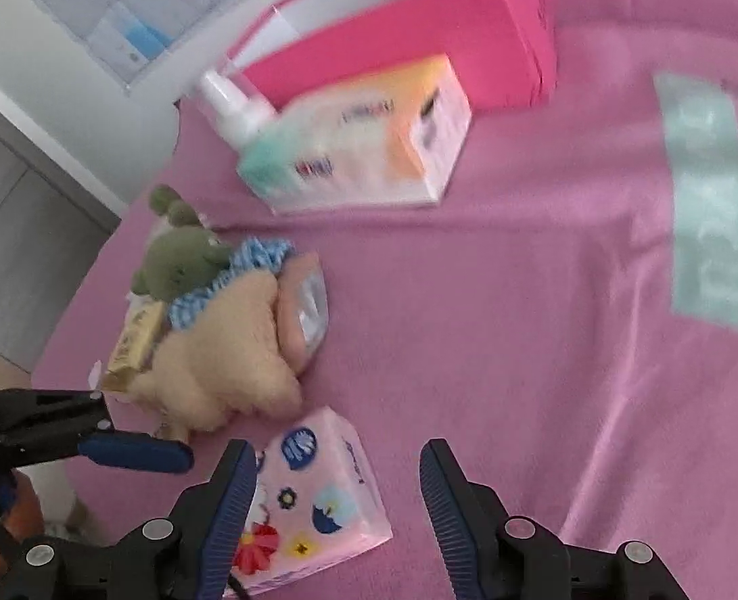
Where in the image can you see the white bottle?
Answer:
x=235, y=111
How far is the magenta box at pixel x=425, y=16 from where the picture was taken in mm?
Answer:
196 mm
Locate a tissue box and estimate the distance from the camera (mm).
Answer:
x=364, y=151, 200 mm
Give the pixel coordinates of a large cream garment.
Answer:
no large cream garment in this image
